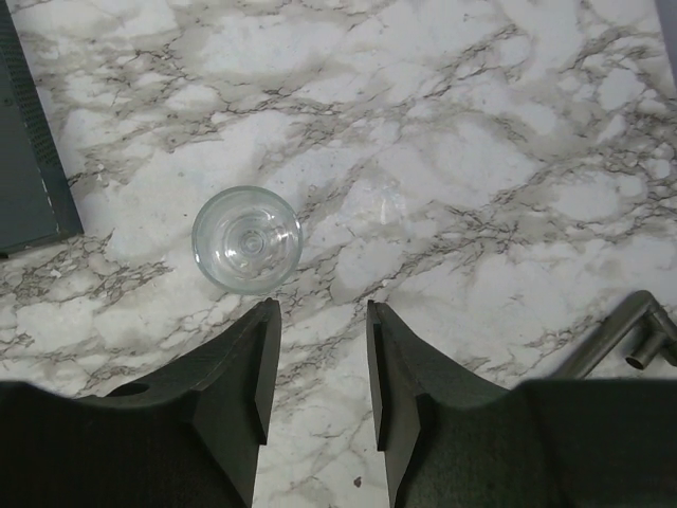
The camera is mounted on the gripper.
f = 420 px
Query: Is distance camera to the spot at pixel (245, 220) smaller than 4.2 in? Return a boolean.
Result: false
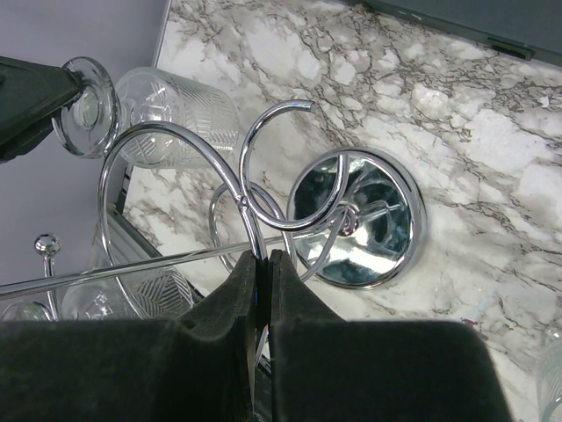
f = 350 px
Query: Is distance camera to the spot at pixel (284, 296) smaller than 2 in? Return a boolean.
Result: false
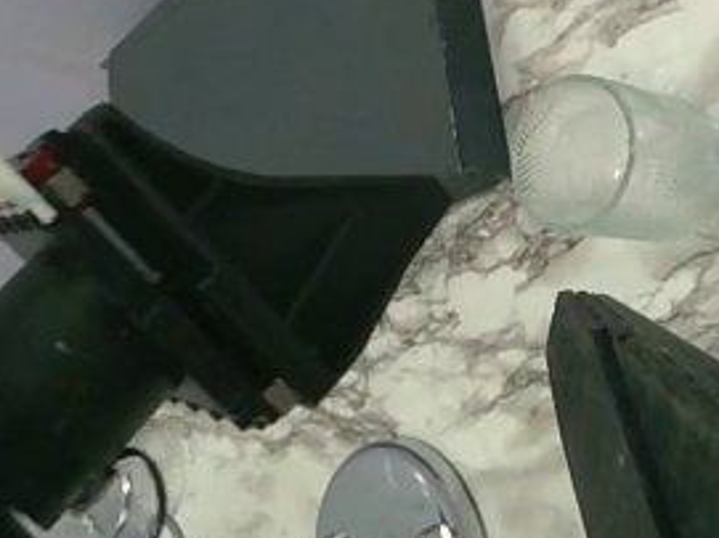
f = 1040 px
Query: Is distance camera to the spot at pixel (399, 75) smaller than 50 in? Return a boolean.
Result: true
